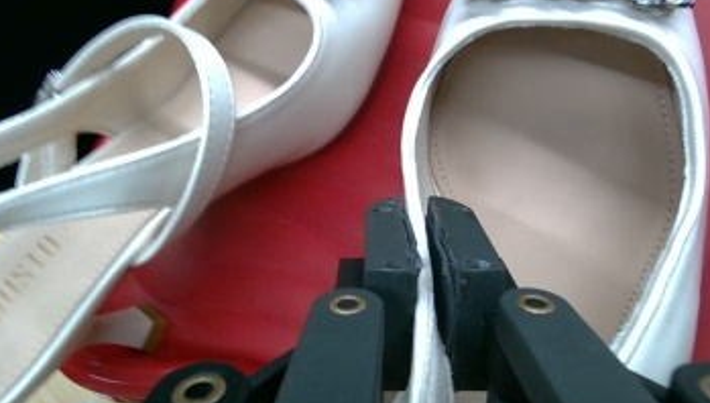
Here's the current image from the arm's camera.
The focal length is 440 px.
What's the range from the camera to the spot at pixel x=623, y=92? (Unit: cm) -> Approx. 12.1 cm.
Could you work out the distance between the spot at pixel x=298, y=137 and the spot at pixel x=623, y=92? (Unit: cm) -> Approx. 10.0 cm.
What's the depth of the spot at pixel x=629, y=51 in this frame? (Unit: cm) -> Approx. 11.6 cm.
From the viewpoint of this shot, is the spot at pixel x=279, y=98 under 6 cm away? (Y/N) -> N.
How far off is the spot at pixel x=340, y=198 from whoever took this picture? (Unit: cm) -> Approx. 17.1 cm.
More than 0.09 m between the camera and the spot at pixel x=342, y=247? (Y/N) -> Y.
